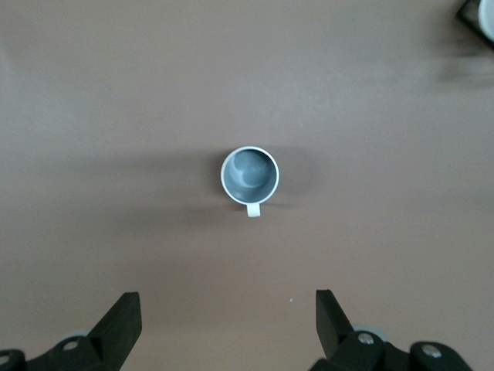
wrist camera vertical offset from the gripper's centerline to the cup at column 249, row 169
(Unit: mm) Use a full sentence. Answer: For the arm to point straight at the cup at column 249, row 169, its up/down shift in the gripper's own frame is 48mm up.
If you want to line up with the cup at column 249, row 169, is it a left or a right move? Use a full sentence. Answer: The lateral correction needed for the cup at column 249, row 169 is to the right.
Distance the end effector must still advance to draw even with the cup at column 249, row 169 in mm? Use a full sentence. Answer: The axial distance from the jaws to the cup at column 249, row 169 is 354mm.
